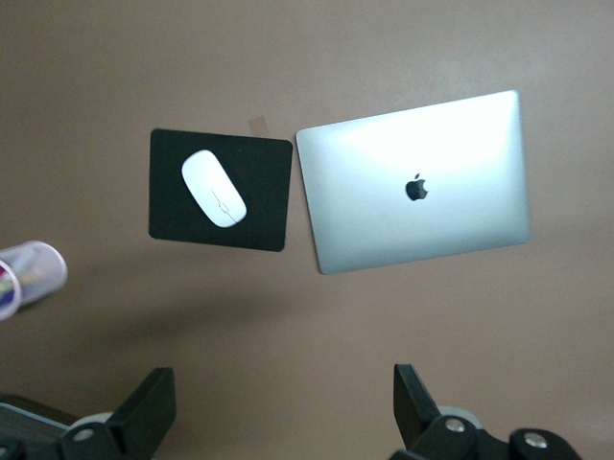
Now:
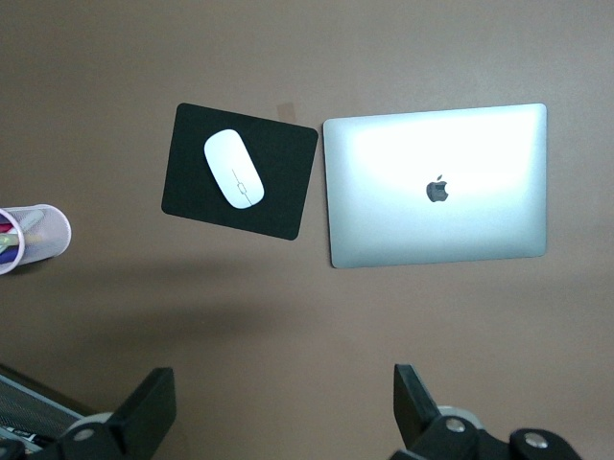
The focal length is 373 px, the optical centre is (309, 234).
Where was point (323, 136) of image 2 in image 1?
[297, 147]
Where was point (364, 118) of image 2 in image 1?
[336, 124]
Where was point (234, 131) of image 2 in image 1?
[209, 152]
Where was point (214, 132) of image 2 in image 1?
[189, 155]
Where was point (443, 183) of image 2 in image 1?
[421, 181]
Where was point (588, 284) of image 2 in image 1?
[575, 264]
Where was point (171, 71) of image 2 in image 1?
[139, 98]
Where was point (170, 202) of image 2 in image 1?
[156, 228]
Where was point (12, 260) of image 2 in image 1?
[10, 301]
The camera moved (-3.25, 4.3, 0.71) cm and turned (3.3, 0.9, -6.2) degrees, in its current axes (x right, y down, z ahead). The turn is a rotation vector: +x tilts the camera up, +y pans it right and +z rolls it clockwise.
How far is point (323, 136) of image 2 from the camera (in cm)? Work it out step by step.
Same point in image 1: (297, 147)
Lens distortion: small
Corrected for the turn = (297, 147) rotated by (-3.3, -0.9, 6.2) degrees = (300, 168)
Parallax in y = 168 - 136 = 32 px
Pixels from centre = 168 - 234 = -66 px
Depth = (focal length · move down - pixels from centre · move ahead) / parallax = (373 · 4.3 - (-66) · 0.71) / 32 = (1603.9 - (-46.86)) / 32 = 1650.76 / 32 = 51.6 cm
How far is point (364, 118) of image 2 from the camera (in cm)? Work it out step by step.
Same point in image 1: (336, 124)
Lens distortion: small
Corrected for the turn = (336, 124) rotated by (-3.3, -0.9, 6.2) degrees = (340, 150)
Parallax in y = 150 - 118 = 32 px
Pixels from centre = 150 - 234 = -84 px
Depth = (focal length · move down - pixels from centre · move ahead) / parallax = (373 · 4.3 - (-84) · 0.71) / 32 = (1603.9 - (-59.64)) / 32 = 1663.54 / 32 = 52.0 cm
